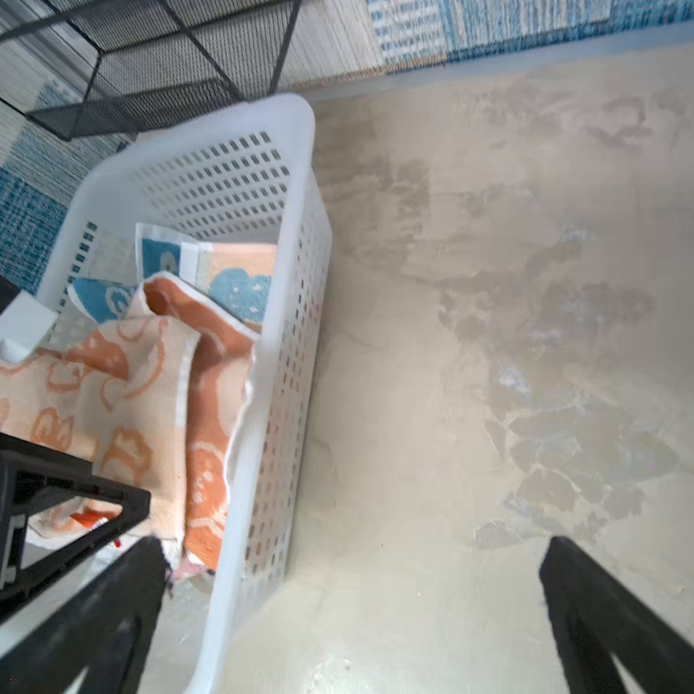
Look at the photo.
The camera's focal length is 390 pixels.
(1) How far is the white basket seen at (291, 252) from my fingertips (cm)? Don't use digits.
Solution: seventeen centimetres
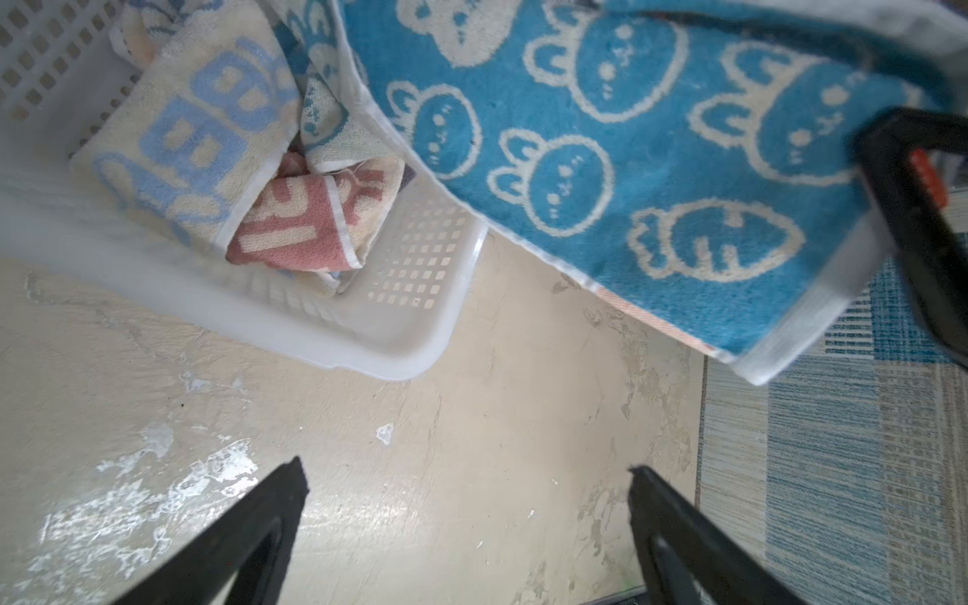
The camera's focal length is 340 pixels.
(2) How far is the letter towel seen at (209, 131) from my fingertips (cm)? Don't use digits.
Solution: twenty-one centimetres
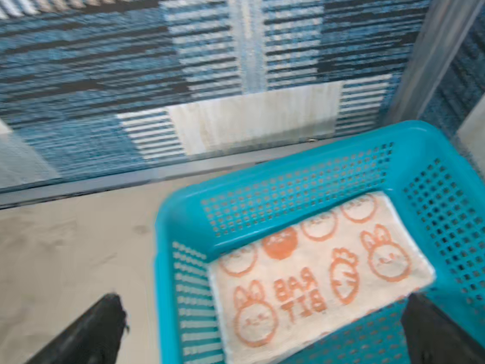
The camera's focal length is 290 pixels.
(3) How far is the teal basket seen at (471, 235) from my fingertips (cm)? Don't use digits.
Solution: thirty-three centimetres
